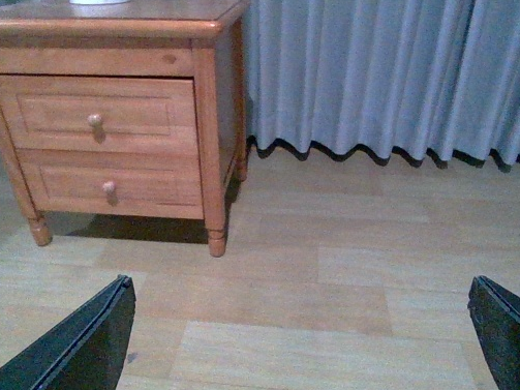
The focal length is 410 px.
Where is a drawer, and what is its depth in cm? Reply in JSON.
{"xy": [53, 112], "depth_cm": 74.1}
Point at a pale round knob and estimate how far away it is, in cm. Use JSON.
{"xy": [94, 119], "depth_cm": 73.7}
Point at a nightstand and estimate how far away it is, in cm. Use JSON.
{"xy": [115, 101], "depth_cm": 72.4}
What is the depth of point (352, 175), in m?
1.27
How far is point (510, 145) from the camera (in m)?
1.05
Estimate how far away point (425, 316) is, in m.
0.79
